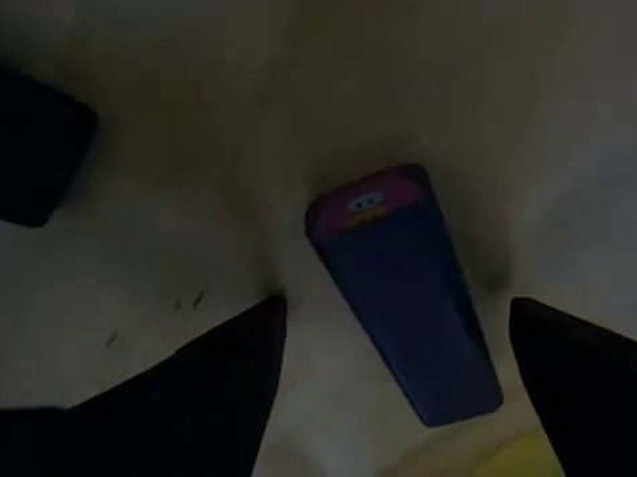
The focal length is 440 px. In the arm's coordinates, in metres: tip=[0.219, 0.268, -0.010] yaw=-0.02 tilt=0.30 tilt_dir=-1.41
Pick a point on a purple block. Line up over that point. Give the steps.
Purple block: pixel (401, 290)
Going straight down, the gripper lands at: (399, 312)
Offset right in the image ≈ -0.002 m
Offset up in the image ≈ 0.019 m
Image right, in the arm's axes = (cos(yaw), sin(yaw)) = (cos(-0.02), sin(-0.02)) = (1.000, -0.020)
Image up, in the arm's axes = (-sin(yaw), cos(yaw)) = (0.020, 1.000)
Move = offset right × image right + offset up × image up = -0.002 × (1.000, -0.020) + 0.019 × (0.020, 1.000) = (-0.002, 0.019) m
Target = tip + move = (0.219, 0.268) + (-0.002, 0.019) = (0.217, 0.287) m
Distance to move = √((-0.002)² + 0.019²) = 0.019 m
Lined up before the move (within 0.02 m)? 0.019 < 0.02, so yes
